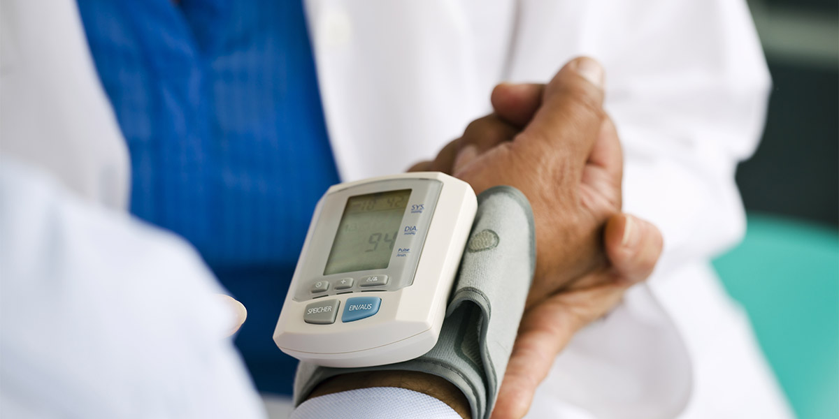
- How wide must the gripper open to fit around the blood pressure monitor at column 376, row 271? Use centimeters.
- Best guess: 6.1 centimeters.
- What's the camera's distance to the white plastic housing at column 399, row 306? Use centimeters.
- 33.0 centimeters from the camera.
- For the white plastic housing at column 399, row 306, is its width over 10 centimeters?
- No.
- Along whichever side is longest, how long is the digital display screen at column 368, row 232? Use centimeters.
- I'd put the digital display screen at column 368, row 232 at 4.3 centimeters.
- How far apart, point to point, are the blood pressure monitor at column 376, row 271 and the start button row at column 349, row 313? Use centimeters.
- ~2.0 centimeters
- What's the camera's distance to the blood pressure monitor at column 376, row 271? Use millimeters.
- It's 347 millimeters away.
